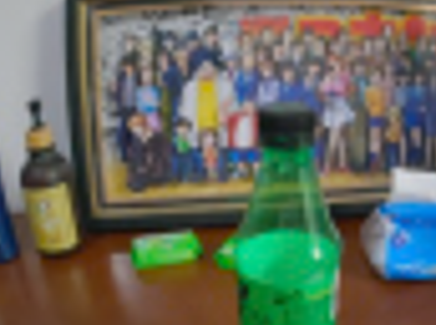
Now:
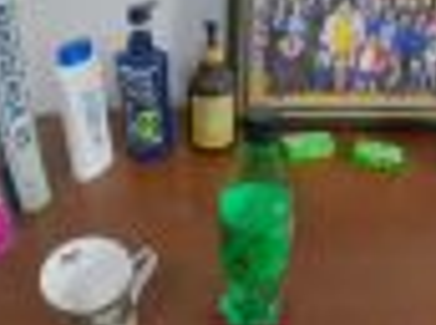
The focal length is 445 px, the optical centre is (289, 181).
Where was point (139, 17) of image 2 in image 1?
out of view
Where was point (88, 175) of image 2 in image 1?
out of view
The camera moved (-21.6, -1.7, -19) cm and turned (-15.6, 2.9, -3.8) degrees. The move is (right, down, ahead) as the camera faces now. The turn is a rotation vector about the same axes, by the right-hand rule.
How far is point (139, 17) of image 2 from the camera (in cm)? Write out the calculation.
Same point in image 1: out of view, so can't triangulate
Depth by eye ≈ 55.6 cm
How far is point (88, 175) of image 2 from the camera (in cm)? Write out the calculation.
Same point in image 1: out of view, so can't triangulate
Depth by eye ≈ 62.5 cm
